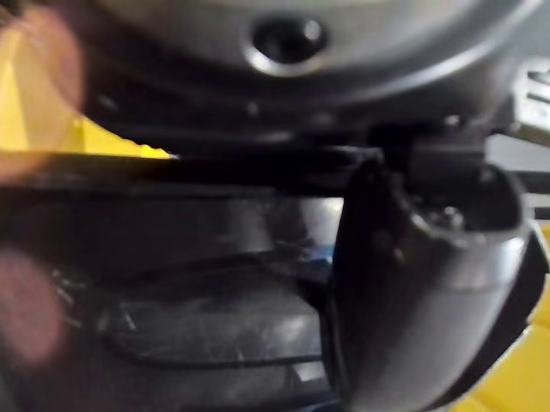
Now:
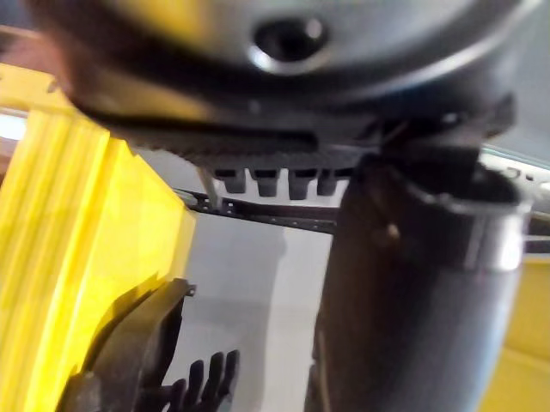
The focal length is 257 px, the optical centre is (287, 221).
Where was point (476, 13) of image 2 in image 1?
on the gripper
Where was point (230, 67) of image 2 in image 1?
on the gripper
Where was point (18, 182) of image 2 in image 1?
out of view
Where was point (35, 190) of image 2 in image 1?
out of view
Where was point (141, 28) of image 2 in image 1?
on the gripper
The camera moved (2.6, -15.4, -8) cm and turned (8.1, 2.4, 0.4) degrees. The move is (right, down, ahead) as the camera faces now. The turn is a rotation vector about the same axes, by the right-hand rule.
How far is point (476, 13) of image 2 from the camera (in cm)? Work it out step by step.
Same point in image 1: it moves with the camera, so can't triangulate
Estimated depth ≈ 3.8 cm
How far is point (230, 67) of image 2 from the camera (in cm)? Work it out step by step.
Same point in image 1: it moves with the camera, so can't triangulate
Estimated depth ≈ 4.3 cm
